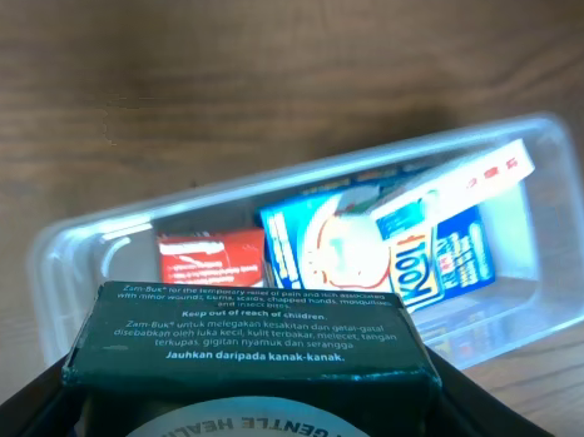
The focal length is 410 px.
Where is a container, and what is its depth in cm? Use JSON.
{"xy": [93, 249], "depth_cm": 28.1}
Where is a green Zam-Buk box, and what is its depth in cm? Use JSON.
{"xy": [202, 361], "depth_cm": 6.8}
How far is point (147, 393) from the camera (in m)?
0.066
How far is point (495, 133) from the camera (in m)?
0.274
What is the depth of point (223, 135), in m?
0.304
